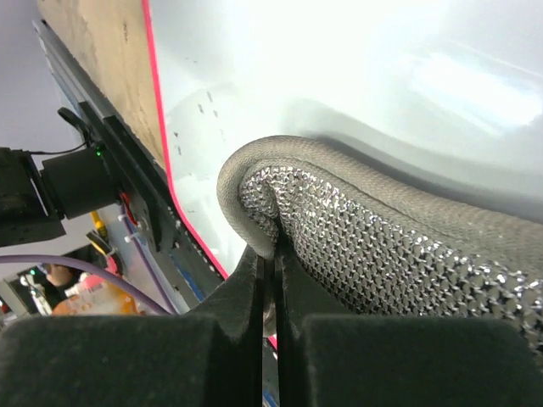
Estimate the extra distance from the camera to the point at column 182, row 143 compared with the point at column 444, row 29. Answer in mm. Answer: 139
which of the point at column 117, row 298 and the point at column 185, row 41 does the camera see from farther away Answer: point at column 117, row 298
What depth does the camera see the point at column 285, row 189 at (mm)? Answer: 116
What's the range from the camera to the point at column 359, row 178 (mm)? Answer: 93
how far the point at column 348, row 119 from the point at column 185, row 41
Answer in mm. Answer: 97
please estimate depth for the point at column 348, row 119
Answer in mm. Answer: 100
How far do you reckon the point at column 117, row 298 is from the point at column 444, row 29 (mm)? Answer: 747
